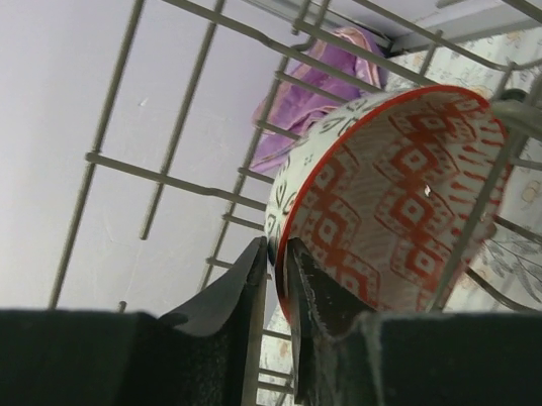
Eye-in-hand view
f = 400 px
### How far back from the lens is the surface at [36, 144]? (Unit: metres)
0.542

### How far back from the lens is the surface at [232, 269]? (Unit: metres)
0.111

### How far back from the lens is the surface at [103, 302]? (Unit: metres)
0.614

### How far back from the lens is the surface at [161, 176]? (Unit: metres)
0.216

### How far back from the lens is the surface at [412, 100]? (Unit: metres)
0.146

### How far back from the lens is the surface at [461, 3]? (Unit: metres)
0.346

